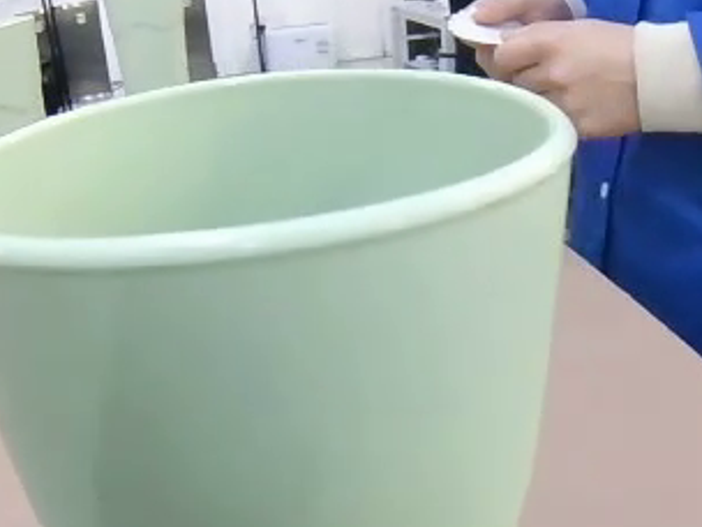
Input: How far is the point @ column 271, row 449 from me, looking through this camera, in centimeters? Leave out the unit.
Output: 7.2
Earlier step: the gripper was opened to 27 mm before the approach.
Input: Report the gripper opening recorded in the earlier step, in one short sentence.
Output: The gripper was opened to 27 mm.
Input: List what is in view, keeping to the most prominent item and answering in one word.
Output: Bucket
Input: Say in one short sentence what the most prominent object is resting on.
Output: The green bucket is on the pinkish-brown table.
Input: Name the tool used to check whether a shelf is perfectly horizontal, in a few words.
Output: A spirit level
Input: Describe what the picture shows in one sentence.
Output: A large pale green bucket stands on a pinkish-brown table while a person in blue clothing holds a small white object behind it.
